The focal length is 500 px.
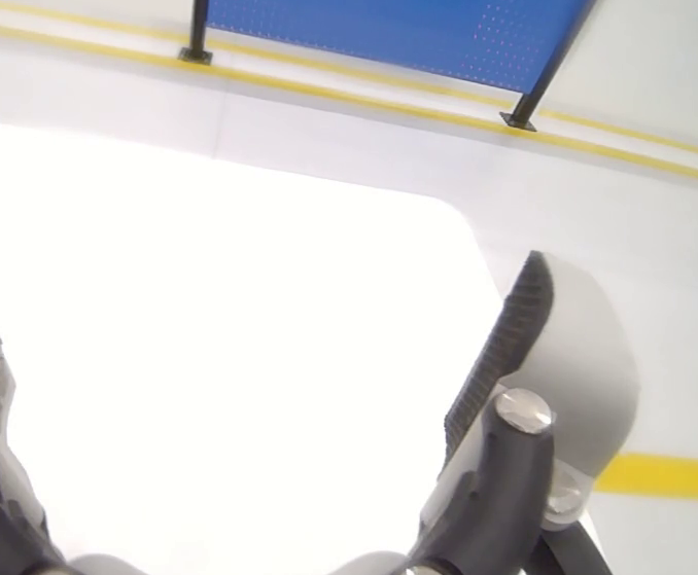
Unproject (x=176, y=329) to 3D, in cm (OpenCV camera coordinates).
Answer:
(-9.9, 2.5, 26.5)

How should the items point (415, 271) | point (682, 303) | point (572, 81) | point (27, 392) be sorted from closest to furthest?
1. point (27, 392)
2. point (415, 271)
3. point (682, 303)
4. point (572, 81)

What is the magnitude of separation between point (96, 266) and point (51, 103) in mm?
1641

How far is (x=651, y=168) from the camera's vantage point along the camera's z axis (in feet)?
8.37

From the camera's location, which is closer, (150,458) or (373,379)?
(150,458)

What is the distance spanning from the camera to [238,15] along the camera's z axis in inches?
77.18

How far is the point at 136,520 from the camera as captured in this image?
0.630 ft

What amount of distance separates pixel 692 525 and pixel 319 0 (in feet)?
6.73

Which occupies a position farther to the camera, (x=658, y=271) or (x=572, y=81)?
(x=572, y=81)

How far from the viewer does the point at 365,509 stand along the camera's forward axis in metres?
0.23

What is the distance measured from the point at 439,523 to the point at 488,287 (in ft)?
1.03

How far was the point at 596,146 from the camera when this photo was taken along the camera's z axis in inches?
98.02

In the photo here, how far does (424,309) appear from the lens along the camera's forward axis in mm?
341

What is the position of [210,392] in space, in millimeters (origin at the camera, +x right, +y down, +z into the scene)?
(-73, 55, 246)

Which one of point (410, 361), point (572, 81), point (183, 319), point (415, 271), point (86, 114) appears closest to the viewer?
point (183, 319)

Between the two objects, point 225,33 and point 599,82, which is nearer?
point 225,33

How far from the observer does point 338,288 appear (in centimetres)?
33.0

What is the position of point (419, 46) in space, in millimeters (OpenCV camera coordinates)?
(283, -1030, 2182)

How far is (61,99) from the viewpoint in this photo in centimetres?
155.0

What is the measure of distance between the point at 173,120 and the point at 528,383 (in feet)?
5.94

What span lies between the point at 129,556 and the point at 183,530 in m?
0.02

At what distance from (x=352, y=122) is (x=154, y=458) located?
1946 millimetres

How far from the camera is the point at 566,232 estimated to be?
1.91 metres
